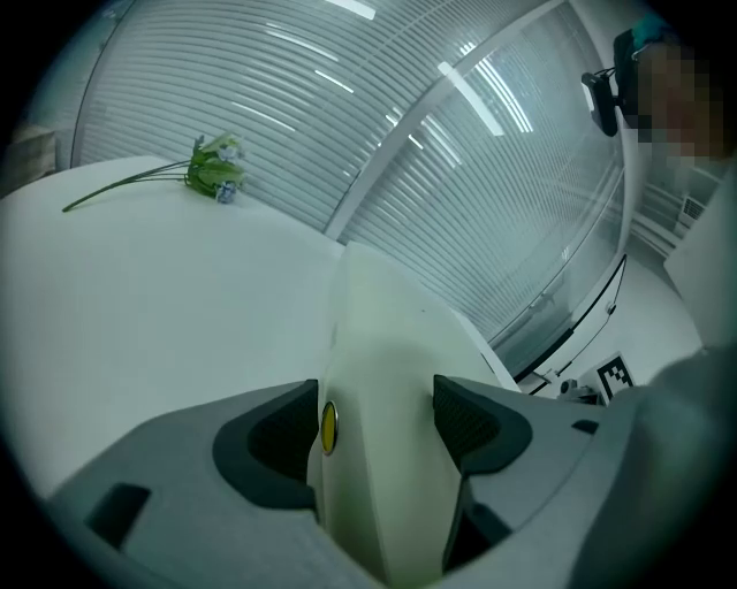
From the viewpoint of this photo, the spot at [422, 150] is 48.7 centimeters away.
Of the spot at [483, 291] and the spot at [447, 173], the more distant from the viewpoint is the spot at [483, 291].
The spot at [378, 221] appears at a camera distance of 63.4 centimeters.
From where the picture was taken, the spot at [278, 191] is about 47.5 centimeters away.
